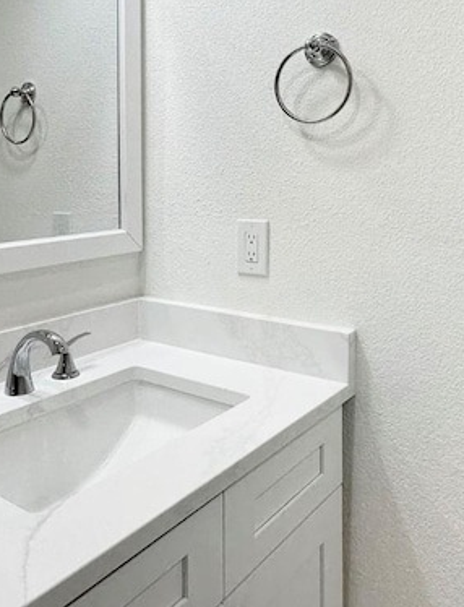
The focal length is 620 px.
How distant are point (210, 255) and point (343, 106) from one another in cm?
46

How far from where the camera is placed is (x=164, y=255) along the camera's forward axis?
4.96ft

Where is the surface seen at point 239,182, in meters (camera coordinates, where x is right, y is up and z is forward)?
(0.02, 0.27, 1.35)

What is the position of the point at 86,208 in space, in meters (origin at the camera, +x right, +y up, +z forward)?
(-0.32, 0.22, 1.41)

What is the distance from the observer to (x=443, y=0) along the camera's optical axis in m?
1.05

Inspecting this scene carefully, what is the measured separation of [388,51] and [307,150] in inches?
9.7

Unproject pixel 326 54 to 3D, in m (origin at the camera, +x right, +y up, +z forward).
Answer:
(0.19, 0.49, 1.17)

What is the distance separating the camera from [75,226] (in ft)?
4.57

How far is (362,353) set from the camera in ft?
4.07

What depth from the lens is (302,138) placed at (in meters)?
1.25

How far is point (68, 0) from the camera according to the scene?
4.34 feet

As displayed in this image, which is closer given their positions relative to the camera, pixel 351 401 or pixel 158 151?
pixel 351 401

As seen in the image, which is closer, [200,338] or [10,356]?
[10,356]

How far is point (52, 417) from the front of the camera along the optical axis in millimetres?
1201

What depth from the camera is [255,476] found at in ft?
3.24

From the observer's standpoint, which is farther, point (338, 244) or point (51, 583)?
point (338, 244)

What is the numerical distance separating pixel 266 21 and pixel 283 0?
54mm

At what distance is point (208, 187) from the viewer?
55.3 inches

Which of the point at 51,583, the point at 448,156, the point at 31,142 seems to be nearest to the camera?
the point at 51,583

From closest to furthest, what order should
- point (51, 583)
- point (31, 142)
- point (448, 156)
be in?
1. point (51, 583)
2. point (448, 156)
3. point (31, 142)

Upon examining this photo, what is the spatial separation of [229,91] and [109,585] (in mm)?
987

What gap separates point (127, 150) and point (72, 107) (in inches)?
6.4

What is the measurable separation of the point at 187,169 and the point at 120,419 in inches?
22.5
